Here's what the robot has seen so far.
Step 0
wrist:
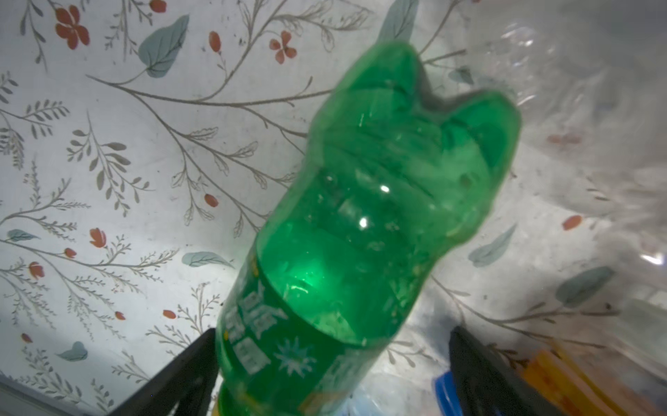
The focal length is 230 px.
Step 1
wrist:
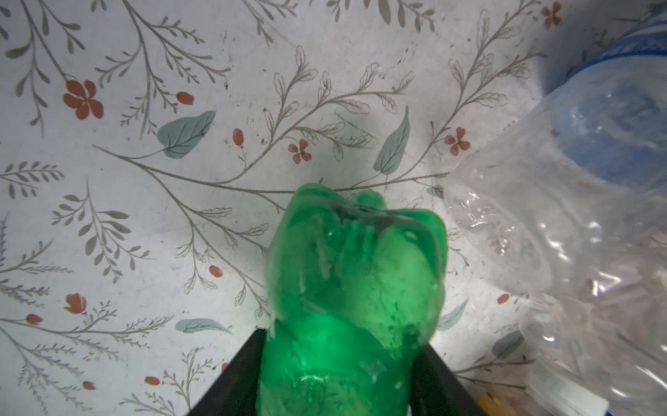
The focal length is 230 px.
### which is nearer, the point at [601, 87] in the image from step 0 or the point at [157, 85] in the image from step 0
The point at [601, 87] in the image from step 0

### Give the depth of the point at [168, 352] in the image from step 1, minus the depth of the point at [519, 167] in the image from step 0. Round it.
4 cm

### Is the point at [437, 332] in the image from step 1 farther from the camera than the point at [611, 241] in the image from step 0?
Yep

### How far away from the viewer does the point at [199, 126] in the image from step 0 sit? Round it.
About 12 cm

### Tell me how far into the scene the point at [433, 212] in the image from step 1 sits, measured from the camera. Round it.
About 14 cm

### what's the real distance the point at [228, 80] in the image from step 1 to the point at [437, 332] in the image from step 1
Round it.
About 18 cm

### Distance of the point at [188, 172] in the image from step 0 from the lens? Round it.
About 13 cm

